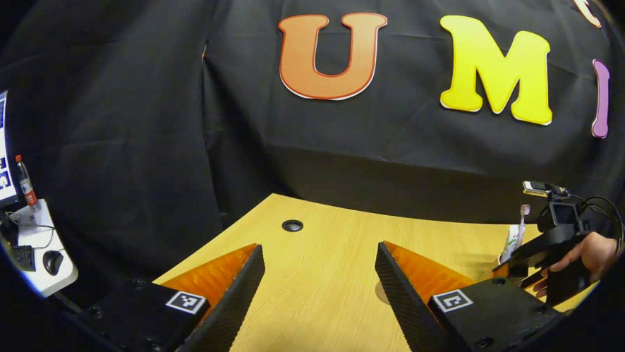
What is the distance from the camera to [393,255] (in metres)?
0.129

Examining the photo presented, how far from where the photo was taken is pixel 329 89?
0.572 metres

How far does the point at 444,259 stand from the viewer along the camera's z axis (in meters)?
0.386

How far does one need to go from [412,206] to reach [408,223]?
0.075 metres

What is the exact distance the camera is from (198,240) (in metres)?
0.776

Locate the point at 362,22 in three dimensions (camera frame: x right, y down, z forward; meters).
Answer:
(0.139, -0.498, 0.494)

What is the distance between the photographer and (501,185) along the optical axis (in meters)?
0.470

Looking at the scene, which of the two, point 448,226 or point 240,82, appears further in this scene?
point 240,82

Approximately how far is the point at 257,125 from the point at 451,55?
60.2cm

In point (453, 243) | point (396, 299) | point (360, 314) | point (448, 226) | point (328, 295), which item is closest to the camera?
point (396, 299)

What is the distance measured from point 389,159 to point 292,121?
0.292 metres

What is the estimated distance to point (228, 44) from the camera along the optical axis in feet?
1.867

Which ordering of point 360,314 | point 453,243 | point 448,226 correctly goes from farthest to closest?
point 448,226 → point 453,243 → point 360,314

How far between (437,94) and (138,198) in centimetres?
97.9

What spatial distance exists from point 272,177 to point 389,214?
0.382 m

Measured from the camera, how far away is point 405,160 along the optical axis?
1.798ft

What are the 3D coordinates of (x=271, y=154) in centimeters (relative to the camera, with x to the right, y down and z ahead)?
(-12.2, -7.3, 66.5)

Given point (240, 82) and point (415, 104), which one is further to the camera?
point (240, 82)

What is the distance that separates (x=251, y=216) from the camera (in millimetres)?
551

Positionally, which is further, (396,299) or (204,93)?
(204,93)

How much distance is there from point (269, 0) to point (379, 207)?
859mm

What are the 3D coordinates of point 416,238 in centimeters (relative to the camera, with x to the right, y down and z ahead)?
(23.7, 17.1, 46.6)

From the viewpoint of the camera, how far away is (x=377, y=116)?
550mm
